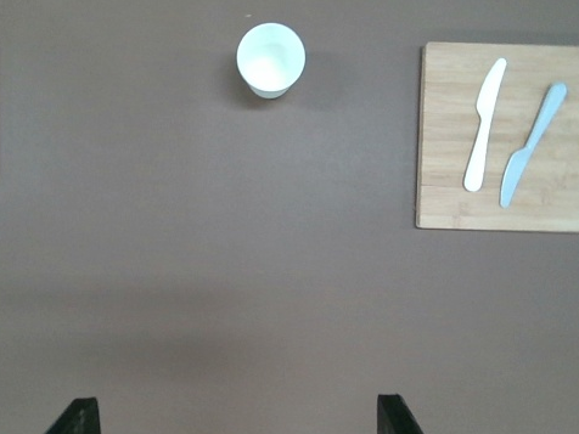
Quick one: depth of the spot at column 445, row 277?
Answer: Roughly 63.3 cm
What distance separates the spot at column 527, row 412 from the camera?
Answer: Roughly 64.3 cm
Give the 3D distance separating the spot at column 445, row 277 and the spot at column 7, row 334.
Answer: Roughly 58.9 cm
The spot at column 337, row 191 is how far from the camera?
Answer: Roughly 62.4 cm
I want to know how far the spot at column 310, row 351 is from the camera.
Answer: Roughly 62.6 cm
